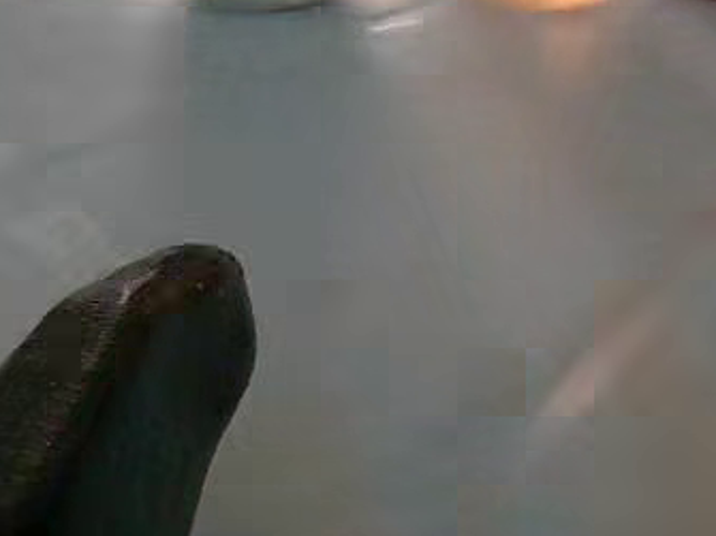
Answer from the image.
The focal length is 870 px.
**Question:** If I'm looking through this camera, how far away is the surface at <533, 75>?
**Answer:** 11.0 in

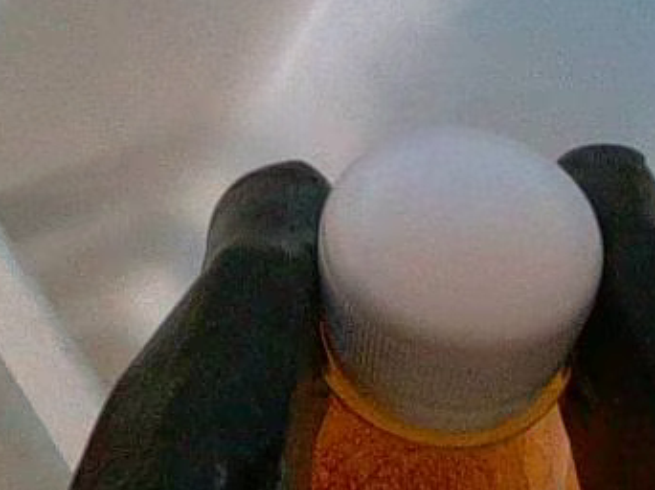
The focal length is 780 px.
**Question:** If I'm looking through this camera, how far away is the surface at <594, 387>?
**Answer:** 2.9 in

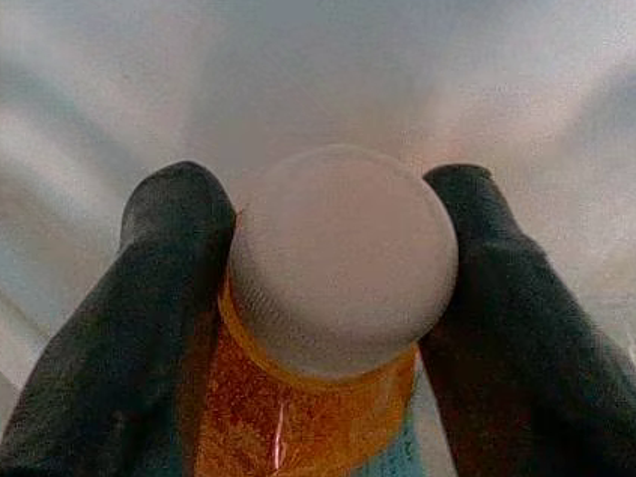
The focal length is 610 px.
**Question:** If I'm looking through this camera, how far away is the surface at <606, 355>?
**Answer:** 2.6 in

